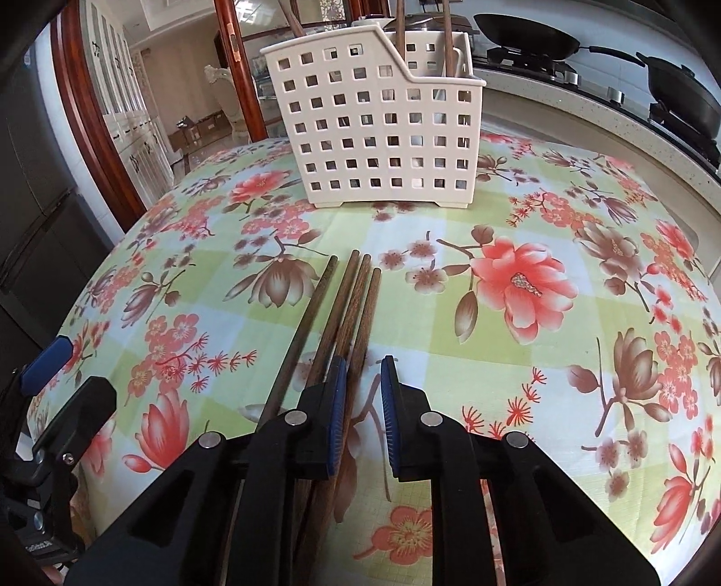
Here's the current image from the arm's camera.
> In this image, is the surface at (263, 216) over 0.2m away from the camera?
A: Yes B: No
A: Yes
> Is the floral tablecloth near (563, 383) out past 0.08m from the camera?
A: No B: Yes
B: Yes
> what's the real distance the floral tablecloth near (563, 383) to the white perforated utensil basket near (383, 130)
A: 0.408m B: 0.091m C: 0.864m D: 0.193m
D: 0.193m
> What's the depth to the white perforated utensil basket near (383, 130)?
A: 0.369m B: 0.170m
B: 0.170m
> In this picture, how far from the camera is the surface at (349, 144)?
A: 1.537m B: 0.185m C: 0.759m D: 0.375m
B: 0.185m
